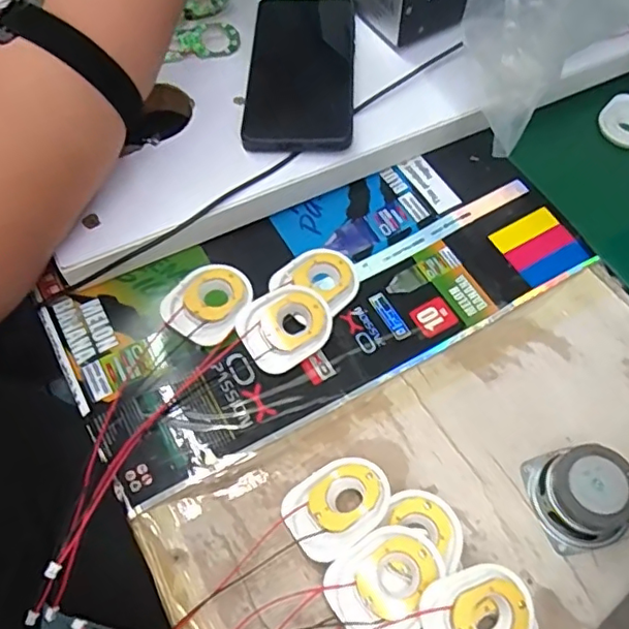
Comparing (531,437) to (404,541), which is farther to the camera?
(531,437)

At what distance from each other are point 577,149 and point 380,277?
0.254 metres

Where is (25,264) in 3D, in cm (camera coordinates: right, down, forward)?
(-17.7, -3.0, 36.6)

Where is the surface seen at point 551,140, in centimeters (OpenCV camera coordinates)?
(21.2, -15.5, 52.0)

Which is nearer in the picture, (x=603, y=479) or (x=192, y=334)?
(x=603, y=479)

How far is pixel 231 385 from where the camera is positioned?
0.360m

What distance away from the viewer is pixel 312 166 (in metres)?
0.416

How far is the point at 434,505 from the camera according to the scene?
31.1 centimetres

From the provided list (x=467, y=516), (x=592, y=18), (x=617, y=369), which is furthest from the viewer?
(x=592, y=18)

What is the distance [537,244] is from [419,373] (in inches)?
5.18

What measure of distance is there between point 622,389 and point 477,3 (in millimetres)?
256

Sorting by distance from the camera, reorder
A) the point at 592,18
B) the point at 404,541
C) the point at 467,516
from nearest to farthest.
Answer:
the point at 404,541 < the point at 467,516 < the point at 592,18

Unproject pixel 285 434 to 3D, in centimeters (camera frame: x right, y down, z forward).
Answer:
(-1.7, 7.1, 34.5)

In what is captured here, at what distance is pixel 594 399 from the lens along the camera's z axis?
13.99 inches

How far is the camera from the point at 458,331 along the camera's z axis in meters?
0.382

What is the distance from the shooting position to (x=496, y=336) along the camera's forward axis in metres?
0.379

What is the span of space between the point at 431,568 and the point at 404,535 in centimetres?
2.0

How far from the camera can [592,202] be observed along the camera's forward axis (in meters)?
0.544

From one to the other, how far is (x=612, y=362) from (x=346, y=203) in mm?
215

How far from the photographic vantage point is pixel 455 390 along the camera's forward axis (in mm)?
362

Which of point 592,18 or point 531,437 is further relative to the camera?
point 592,18

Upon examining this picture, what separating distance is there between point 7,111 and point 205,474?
236mm

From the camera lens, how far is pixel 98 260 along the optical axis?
1.243 ft
